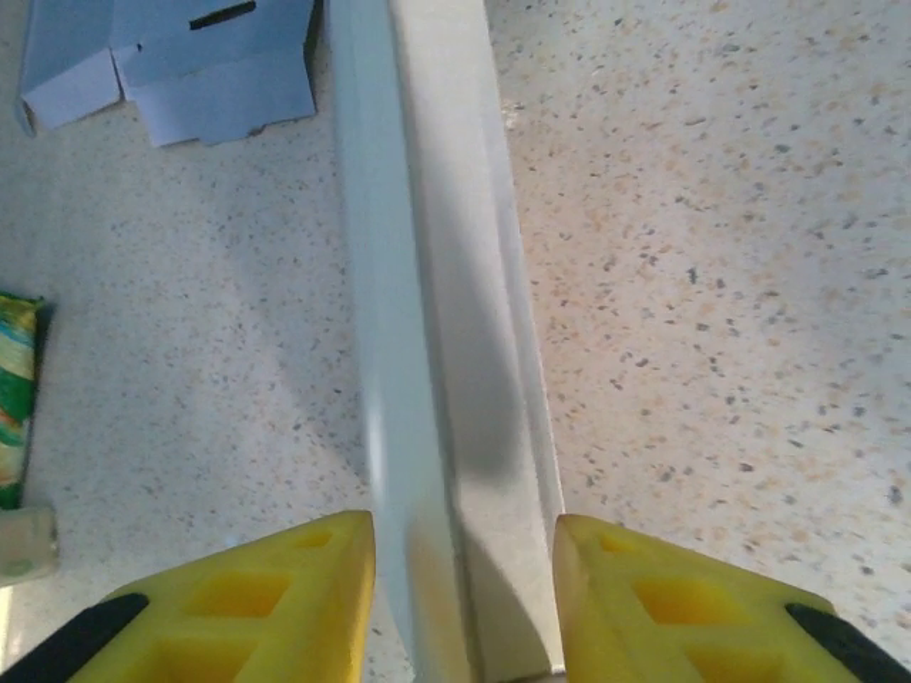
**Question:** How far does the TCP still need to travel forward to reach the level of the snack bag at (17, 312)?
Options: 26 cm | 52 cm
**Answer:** 26 cm

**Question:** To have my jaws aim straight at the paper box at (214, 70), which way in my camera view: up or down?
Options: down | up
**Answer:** up

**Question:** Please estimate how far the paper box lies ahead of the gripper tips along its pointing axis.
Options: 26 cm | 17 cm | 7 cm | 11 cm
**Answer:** 26 cm

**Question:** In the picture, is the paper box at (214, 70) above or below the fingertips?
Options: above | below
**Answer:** above

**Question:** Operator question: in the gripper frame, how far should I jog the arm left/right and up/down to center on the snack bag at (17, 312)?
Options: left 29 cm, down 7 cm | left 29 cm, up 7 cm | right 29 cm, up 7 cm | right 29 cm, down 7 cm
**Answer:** left 29 cm, down 7 cm

